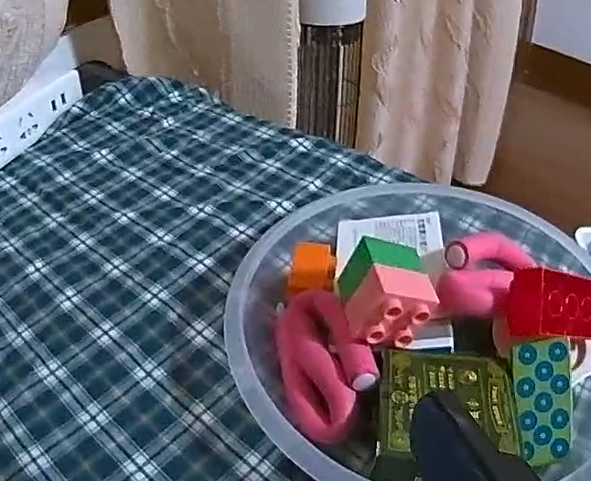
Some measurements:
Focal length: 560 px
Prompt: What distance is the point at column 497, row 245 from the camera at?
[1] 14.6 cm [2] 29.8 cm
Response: [2] 29.8 cm

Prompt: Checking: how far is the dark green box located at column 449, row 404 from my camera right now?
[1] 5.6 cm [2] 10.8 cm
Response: [2] 10.8 cm

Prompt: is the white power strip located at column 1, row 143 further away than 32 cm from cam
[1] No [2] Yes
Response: [2] Yes

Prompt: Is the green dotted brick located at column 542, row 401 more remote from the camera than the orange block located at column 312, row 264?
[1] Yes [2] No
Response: [2] No

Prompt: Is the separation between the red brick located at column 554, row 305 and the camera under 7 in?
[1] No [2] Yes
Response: [1] No

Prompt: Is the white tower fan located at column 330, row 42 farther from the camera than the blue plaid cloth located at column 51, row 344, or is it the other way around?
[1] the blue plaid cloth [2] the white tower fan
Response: [2] the white tower fan

